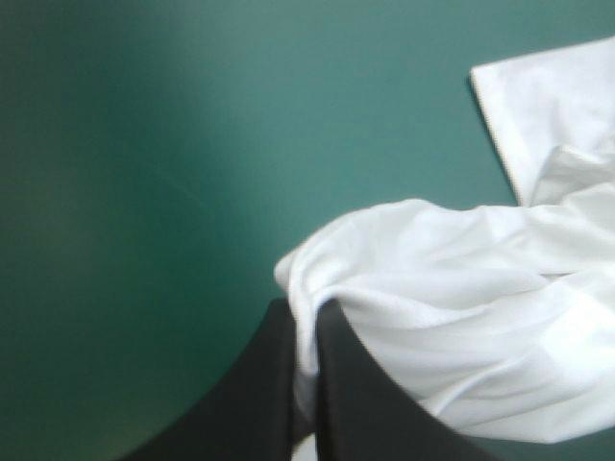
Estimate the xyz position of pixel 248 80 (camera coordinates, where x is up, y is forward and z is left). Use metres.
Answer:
(0.113, 0.425, 0.050)

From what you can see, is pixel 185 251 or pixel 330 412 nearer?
pixel 330 412

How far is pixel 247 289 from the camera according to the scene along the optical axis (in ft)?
1.241

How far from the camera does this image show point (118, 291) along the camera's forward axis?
389 mm

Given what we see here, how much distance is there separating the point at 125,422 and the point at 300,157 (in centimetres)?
24.7

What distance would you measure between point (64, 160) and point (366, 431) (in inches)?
16.77

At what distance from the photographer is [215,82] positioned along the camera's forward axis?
428 mm

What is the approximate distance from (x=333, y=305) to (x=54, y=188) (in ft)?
1.253

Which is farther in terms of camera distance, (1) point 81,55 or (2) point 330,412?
(1) point 81,55

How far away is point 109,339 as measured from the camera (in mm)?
379

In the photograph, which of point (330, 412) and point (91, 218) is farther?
point (91, 218)

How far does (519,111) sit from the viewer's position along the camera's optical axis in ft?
1.270

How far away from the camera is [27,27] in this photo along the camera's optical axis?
0.450 meters

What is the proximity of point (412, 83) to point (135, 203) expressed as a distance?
25.9 cm

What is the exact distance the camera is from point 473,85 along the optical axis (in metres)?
0.405

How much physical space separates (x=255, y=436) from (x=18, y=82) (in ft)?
1.567

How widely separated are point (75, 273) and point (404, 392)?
381 mm

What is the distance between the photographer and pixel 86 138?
426mm

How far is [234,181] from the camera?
404 mm

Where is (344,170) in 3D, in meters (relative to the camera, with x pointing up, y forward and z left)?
(0.031, 0.397, -0.034)

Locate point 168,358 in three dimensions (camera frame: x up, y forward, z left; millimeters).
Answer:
(-118, 372, 105)
